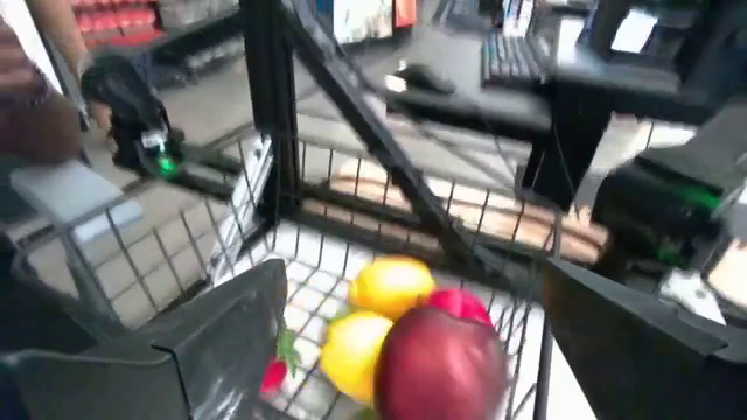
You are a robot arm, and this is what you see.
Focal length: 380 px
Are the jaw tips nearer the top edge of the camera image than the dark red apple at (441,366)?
yes

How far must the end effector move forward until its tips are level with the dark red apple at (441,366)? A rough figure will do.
7 cm

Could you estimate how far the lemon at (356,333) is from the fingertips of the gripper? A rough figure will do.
14 cm

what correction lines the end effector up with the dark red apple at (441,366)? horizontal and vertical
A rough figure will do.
right 2 cm / down 9 cm

